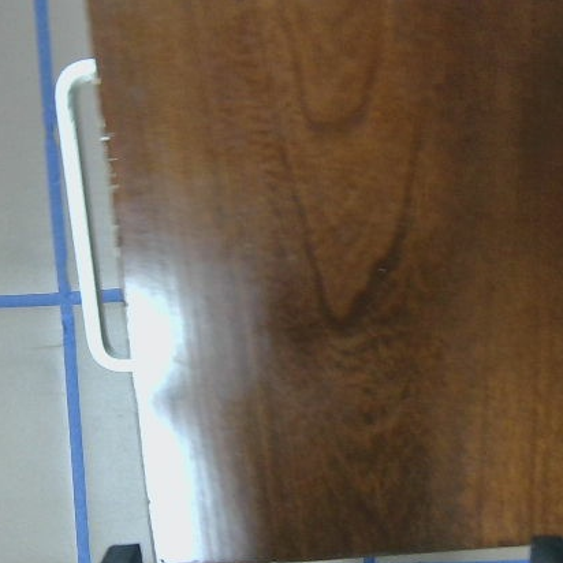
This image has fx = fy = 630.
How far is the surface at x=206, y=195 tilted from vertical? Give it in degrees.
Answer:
88
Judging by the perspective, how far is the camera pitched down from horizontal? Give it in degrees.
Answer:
86
